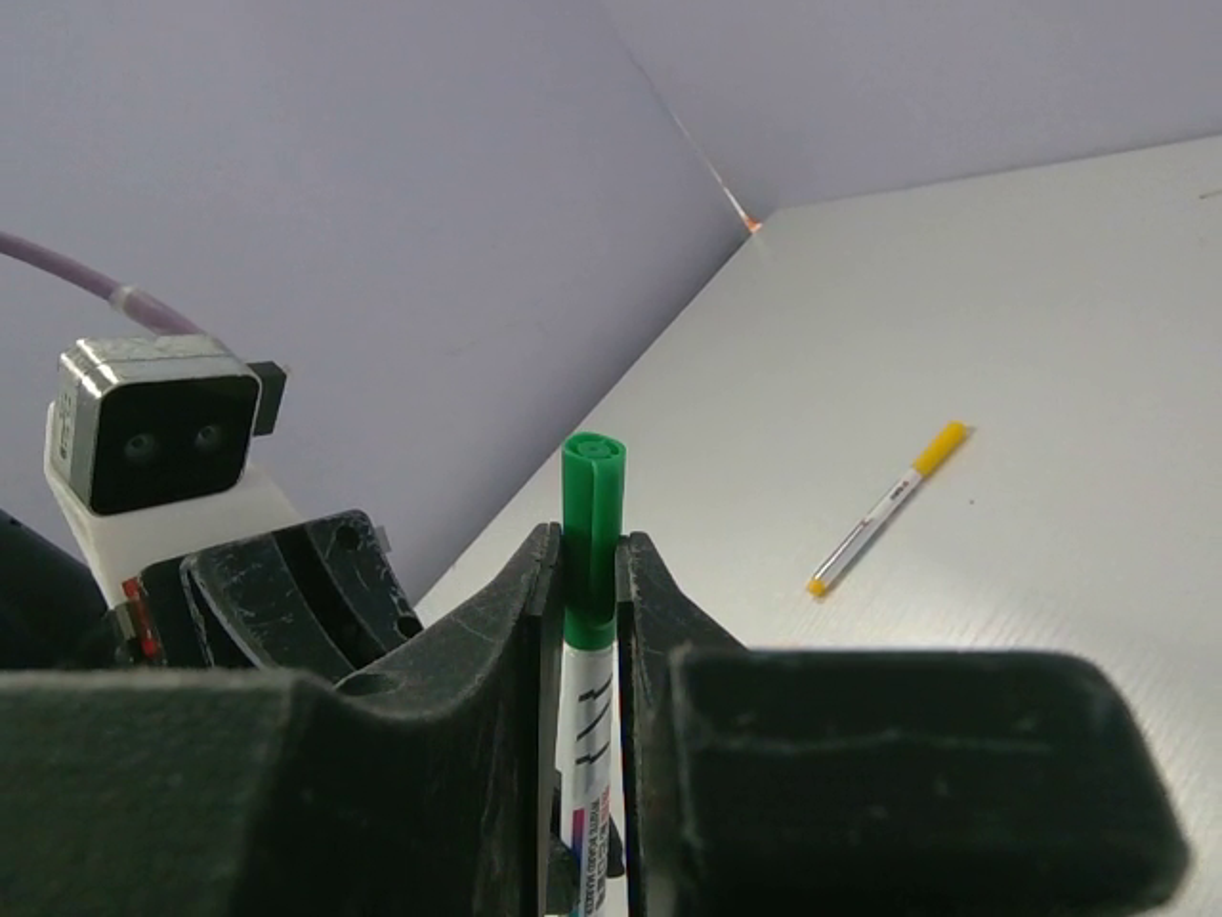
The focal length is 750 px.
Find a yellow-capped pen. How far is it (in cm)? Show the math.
Pixel: (948, 440)
Edges: (811, 591), (962, 424)
Apparent span = sqrt((962 - 811)^2 + (591 - 424)^2) = 225 px
Physical span ≈ 14.1 cm
Depth = focal length * physical span / apparent span = 750 * 14.1 / 225 = 47.0 cm
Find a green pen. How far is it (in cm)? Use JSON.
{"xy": [592, 459], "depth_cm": 14.0}
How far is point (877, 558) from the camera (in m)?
0.44
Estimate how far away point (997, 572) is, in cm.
38.8
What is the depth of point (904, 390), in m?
0.53
